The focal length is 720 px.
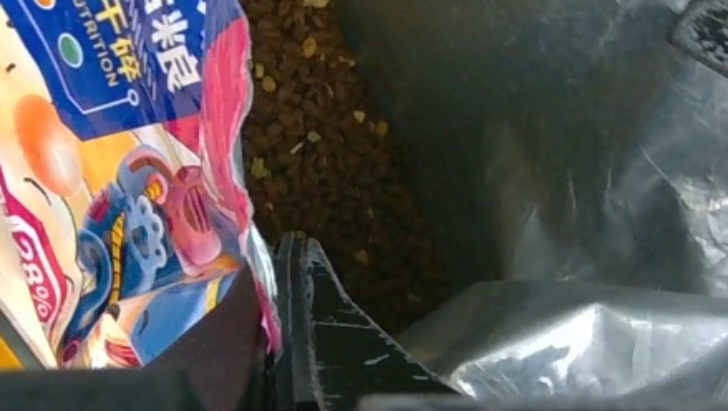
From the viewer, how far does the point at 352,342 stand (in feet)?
0.305

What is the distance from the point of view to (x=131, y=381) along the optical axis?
3.3 centimetres

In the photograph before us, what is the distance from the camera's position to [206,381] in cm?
7.7

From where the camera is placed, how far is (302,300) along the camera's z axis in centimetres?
10.9

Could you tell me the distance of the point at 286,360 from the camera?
0.290ft

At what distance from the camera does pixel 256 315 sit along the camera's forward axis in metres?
0.102

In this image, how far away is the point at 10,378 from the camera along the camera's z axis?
0.033 meters

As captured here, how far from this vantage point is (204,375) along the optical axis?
8.0 centimetres
